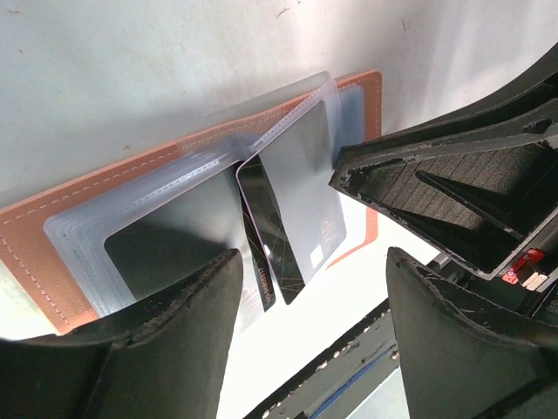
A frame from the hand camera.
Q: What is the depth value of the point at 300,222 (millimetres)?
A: Approx. 170 millimetres
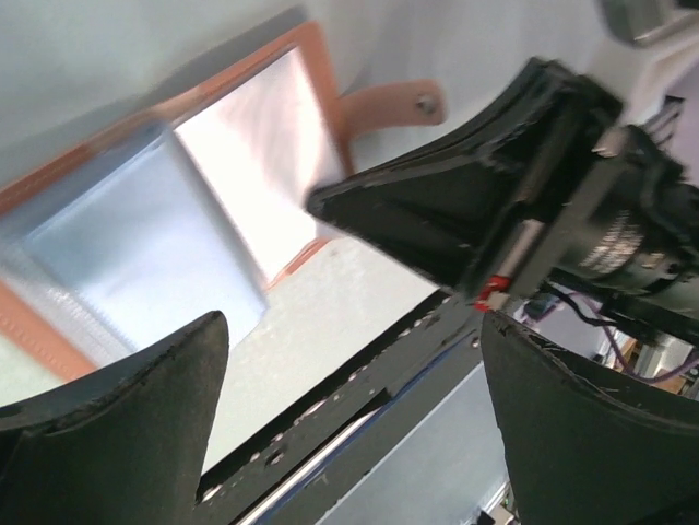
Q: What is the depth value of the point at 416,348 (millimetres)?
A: Approx. 368 millimetres
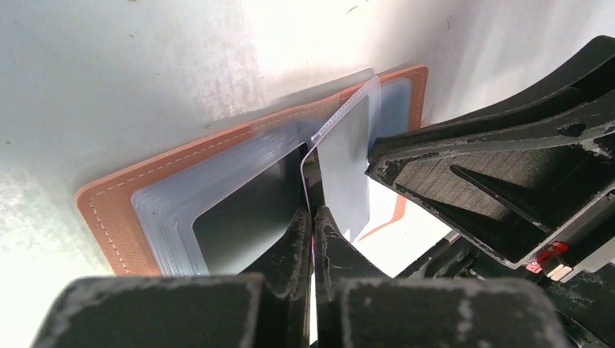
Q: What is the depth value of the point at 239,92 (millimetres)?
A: Approx. 118 millimetres
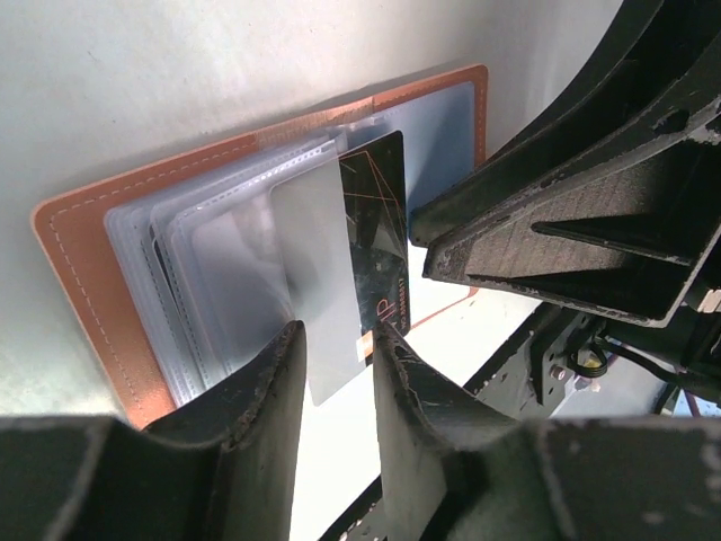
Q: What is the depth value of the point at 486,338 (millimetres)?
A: Approx. 279 millimetres
